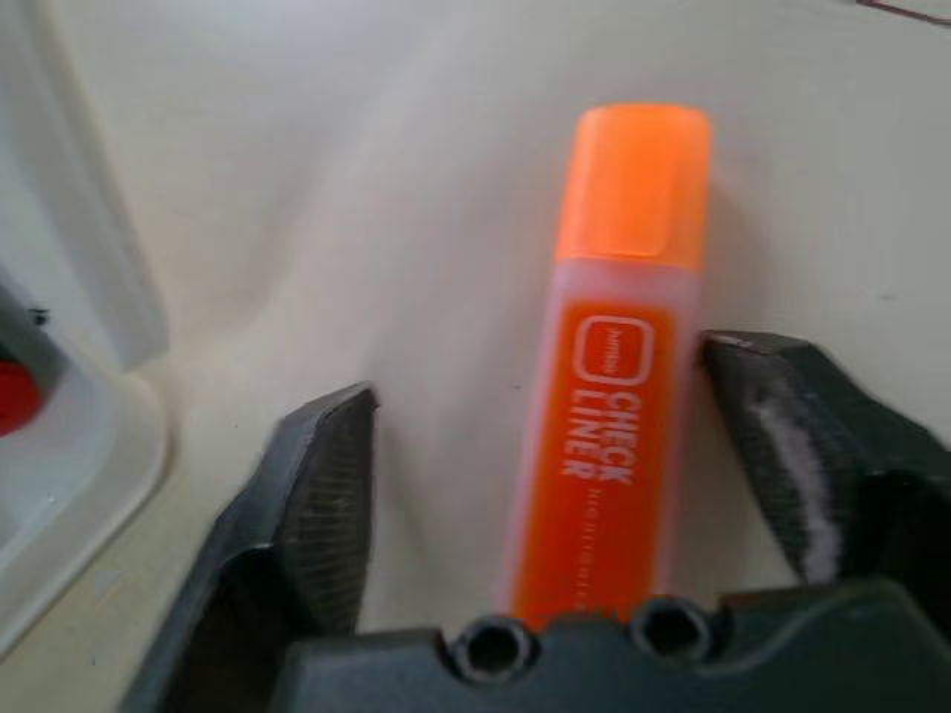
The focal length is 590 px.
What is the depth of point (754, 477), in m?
0.083
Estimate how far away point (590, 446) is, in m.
0.088
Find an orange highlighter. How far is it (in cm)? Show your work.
Location: (615, 372)
Edge pixels: (541, 359), (689, 376)
Size in the image = √((689 − 541)² + (376 − 359)²) = 149 px
Real size ≈ 2.3 cm
Depth = focal length × real size ÷ size in the image = 590 × 2.3 ÷ 149 = 9.1 cm
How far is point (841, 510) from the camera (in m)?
0.064
